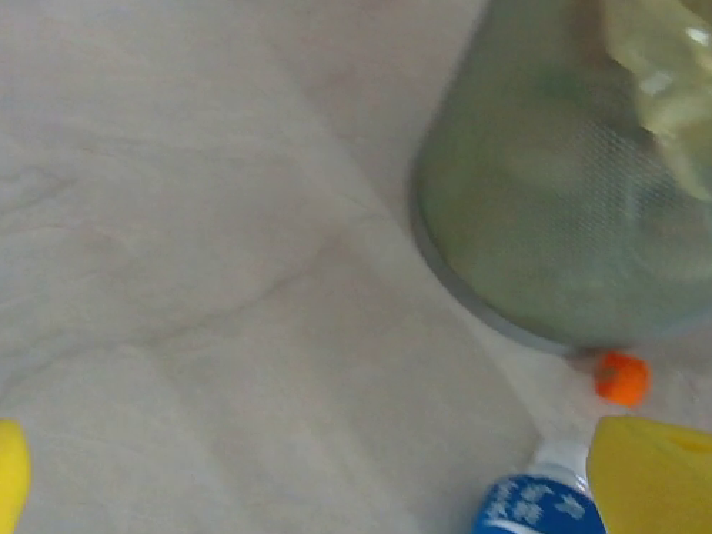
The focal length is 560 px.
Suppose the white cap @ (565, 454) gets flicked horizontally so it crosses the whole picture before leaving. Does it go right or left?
left
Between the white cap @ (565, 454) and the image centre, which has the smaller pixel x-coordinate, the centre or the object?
the centre
